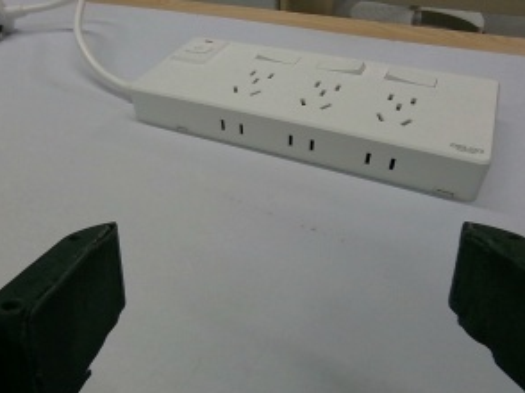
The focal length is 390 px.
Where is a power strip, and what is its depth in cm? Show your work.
Position in the image: (386, 122)
Edges: (132, 87), (491, 142)
Size in the image = √((491 - 132)² + (142 - 87)²) = 363 px
Real size ≈ 20.8 cm
Depth = focal length × real size / size in the image = 390 × 20.8 / 363 = 22.3 cm
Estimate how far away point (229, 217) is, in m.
0.195
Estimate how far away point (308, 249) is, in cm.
17.8
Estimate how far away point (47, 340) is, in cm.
6.4
